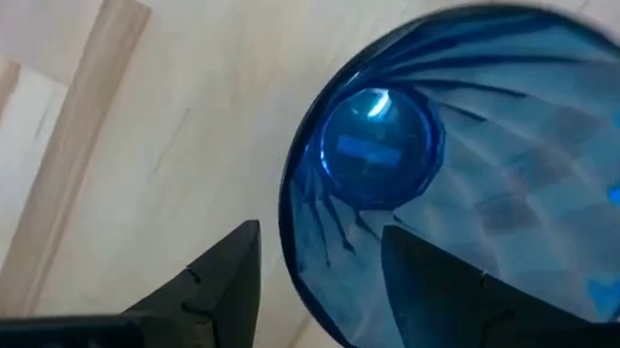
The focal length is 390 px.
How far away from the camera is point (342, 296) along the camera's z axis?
207mm

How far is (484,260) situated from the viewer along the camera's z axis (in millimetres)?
212

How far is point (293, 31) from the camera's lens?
18.1 centimetres

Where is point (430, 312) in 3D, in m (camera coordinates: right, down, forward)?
(0.024, 0.028, 0.079)

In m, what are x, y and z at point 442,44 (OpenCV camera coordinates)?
(0.061, -0.061, 0.182)

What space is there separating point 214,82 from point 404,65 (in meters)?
0.091

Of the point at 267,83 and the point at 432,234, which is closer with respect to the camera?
the point at 267,83

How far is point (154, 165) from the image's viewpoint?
192 millimetres

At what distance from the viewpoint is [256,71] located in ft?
0.605

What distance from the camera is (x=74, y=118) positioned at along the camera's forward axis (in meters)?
0.185

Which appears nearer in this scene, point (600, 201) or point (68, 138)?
point (68, 138)

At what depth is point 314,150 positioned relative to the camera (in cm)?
19.2

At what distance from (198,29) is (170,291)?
0.147 m

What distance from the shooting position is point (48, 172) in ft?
0.624

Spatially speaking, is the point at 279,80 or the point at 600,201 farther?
the point at 600,201

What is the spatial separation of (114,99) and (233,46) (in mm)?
64

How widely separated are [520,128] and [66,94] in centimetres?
22.6

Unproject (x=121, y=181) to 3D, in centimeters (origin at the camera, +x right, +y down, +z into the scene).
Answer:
(-9.7, 0.4, 19.3)

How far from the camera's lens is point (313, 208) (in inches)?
7.82

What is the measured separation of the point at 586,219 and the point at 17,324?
247 mm

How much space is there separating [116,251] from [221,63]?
115mm
